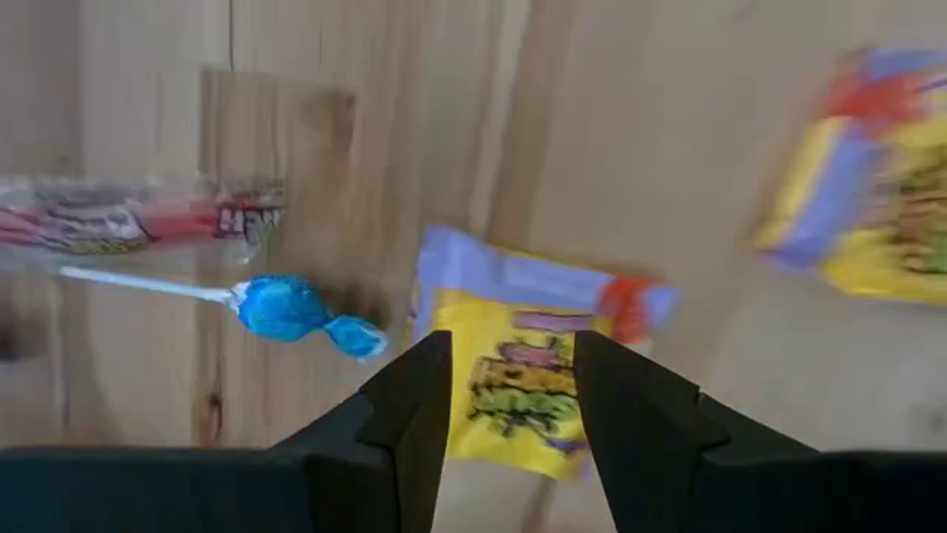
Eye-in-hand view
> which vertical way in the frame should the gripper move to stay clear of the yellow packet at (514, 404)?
up
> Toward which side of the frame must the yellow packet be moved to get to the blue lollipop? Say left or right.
left
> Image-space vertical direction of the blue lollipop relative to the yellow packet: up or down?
up
